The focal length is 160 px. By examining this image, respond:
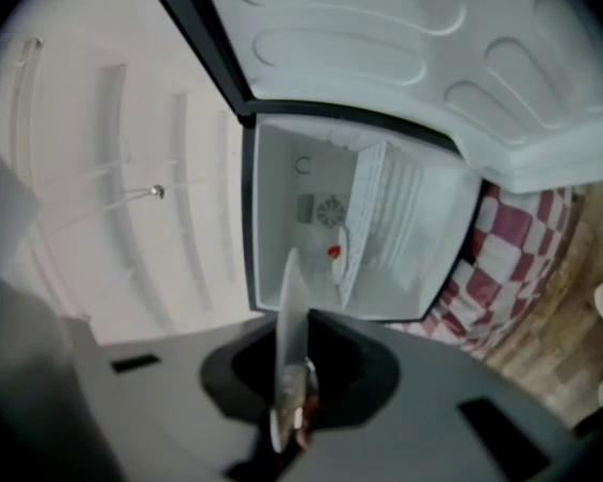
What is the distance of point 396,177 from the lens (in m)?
0.382

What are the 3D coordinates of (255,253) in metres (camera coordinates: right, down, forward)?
(-0.084, 0.023, 0.284)

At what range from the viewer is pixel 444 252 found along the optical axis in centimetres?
28.1

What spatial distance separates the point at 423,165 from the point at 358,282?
0.366 metres

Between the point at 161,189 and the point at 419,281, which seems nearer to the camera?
the point at 419,281

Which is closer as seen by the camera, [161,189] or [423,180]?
[423,180]

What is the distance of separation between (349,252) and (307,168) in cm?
24.0

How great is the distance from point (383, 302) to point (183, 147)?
3.617 m

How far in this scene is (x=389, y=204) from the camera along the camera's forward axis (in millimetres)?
417

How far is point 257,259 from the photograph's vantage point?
28.9cm

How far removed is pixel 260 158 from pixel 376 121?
168 mm

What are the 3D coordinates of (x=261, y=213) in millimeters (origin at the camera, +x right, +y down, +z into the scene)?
(-68, -47, 267)

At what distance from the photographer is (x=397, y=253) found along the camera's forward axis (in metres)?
0.467

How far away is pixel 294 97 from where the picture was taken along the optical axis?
125 mm

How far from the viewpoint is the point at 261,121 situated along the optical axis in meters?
0.192

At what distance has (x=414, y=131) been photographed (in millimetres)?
146

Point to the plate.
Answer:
(291, 321)

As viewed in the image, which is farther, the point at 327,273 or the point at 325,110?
the point at 327,273
